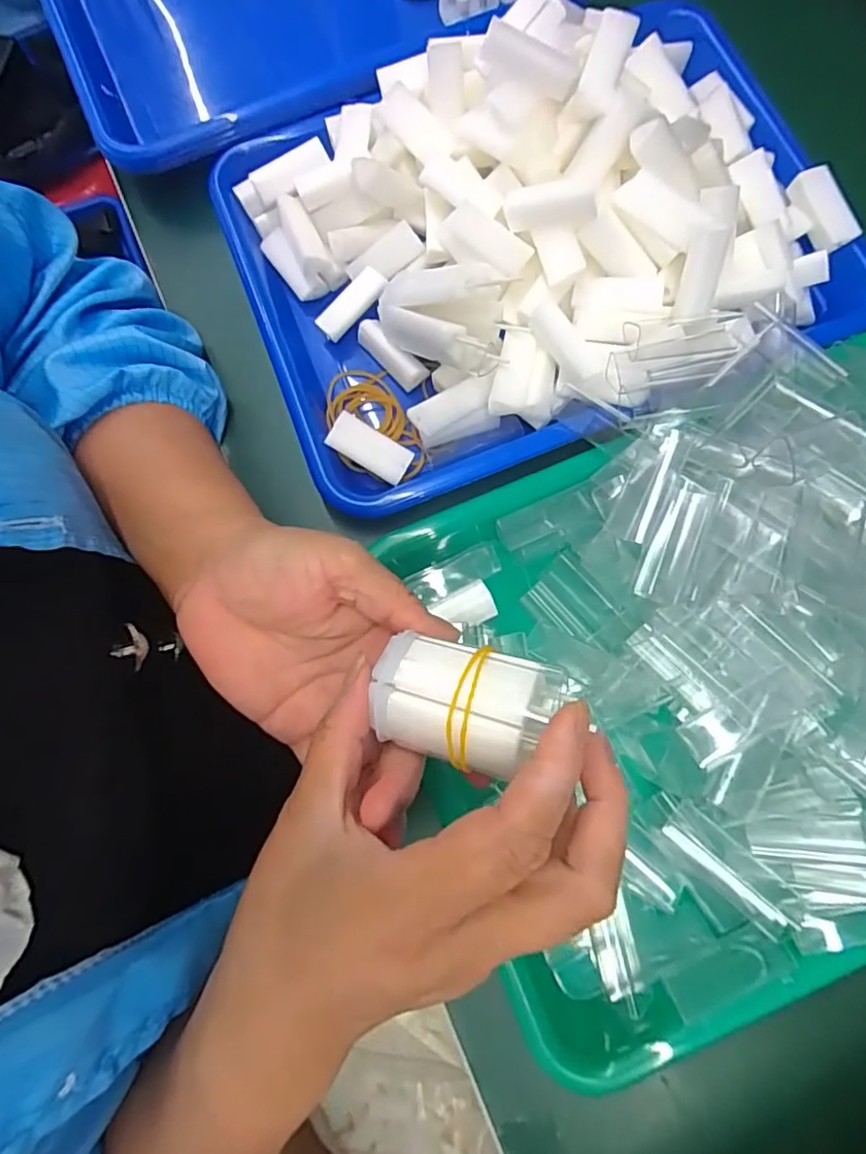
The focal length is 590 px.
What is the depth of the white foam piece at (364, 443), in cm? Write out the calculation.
Opposite edges: (332, 425), (407, 473)
Physical span ~ 4.8 cm
Span in the image = sqrt((407 - 332)**2 + (473 - 425)**2) = 89 px
Distance from the camera = focal length * physical span / span in the image = 590 * 4.8 / 89 = 31.8 cm
